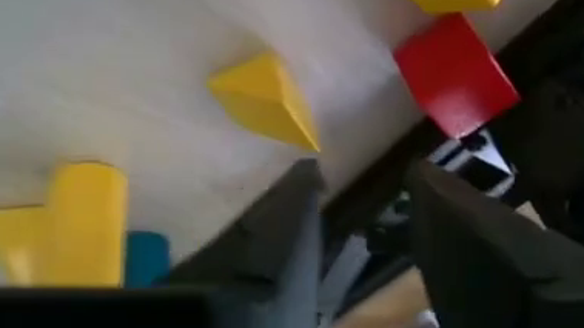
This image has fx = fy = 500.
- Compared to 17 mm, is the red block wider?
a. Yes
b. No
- a
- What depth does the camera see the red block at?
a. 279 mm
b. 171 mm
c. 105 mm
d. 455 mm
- b
